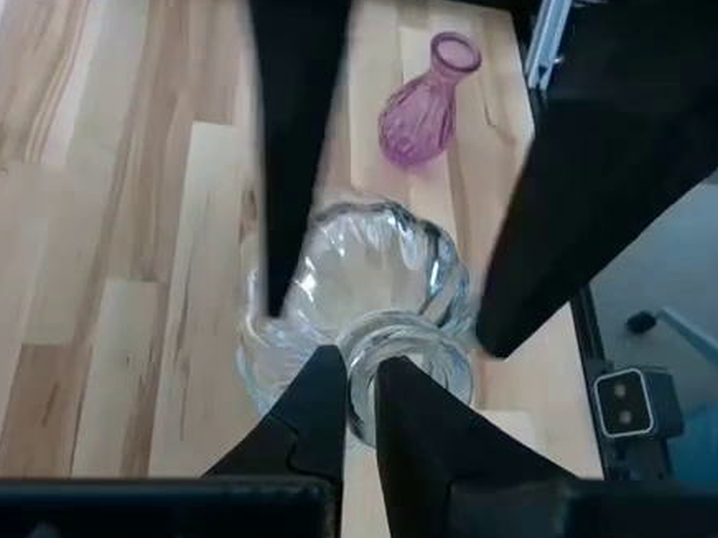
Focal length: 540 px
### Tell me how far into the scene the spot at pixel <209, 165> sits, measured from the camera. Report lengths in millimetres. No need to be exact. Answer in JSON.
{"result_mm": 414}

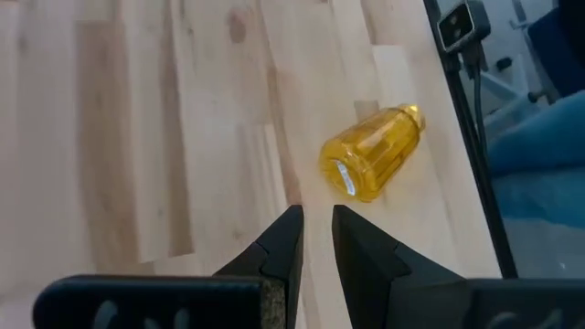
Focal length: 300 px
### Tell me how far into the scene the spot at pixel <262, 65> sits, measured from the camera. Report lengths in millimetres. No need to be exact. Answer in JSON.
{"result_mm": 313}

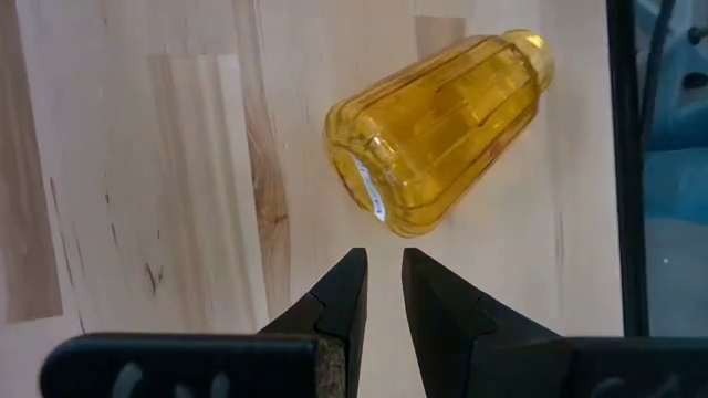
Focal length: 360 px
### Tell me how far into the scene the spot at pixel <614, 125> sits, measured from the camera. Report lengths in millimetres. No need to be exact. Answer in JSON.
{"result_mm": 232}

